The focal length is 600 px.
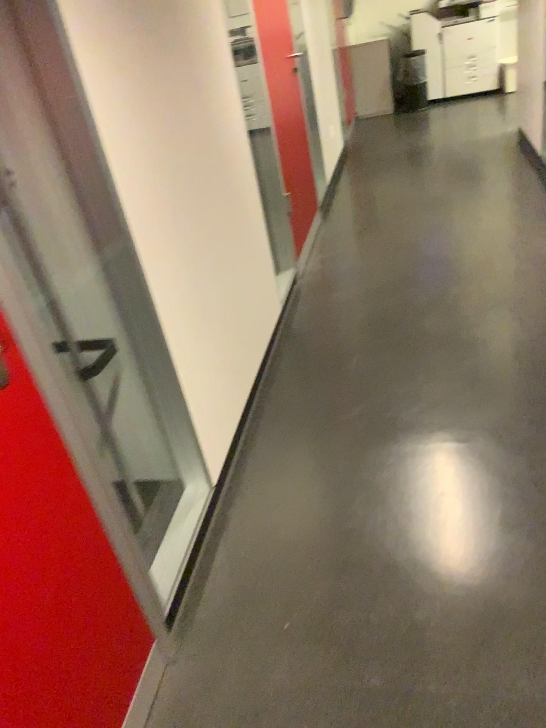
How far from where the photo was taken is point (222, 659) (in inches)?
59.4

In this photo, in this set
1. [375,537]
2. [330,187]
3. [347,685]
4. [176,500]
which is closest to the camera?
[347,685]

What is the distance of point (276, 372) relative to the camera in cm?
262

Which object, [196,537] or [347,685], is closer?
[347,685]

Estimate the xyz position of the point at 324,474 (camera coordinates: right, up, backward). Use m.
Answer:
(0.18, -0.40, -2.02)

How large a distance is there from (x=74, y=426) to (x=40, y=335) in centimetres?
19

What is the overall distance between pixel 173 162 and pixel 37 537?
1205mm

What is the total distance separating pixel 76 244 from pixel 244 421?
103 centimetres

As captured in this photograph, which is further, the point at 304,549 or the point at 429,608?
the point at 304,549

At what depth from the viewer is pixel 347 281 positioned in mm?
3303

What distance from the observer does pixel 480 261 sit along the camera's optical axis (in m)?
3.18

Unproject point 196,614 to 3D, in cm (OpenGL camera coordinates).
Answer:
(-20, -70, -164)

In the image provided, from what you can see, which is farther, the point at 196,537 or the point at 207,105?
the point at 207,105

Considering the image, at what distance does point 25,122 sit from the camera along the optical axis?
1404 millimetres

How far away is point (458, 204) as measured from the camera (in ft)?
13.0

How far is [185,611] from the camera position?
5.41ft

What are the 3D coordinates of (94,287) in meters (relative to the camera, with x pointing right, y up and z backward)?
(-0.48, 0.18, -1.62)

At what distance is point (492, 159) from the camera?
470 cm

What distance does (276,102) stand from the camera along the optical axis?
3297 mm

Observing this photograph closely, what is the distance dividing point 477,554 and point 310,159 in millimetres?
3661

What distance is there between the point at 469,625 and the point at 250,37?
286 cm

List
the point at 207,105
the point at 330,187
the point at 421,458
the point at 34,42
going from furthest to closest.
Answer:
the point at 330,187
the point at 207,105
the point at 421,458
the point at 34,42

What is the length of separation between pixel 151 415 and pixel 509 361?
1.42m
